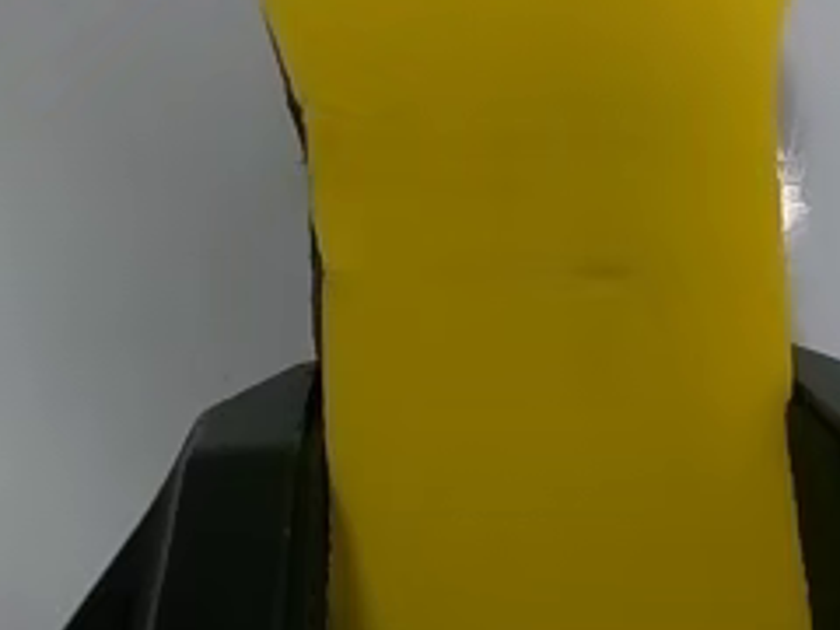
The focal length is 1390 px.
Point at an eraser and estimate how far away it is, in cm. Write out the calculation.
Position in the image: (544, 323)
Opposite edges: (321, 332), (790, 317)
Size in the image = √((790 − 321)² + (332 − 317)²) = 469 px
Physical size ≈ 2.9 cm
Distance = focal length × physical size / size in the image = 1390 × 2.9 / 469 = 8.6 cm
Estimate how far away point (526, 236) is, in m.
0.09
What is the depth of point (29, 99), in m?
0.12
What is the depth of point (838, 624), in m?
0.08
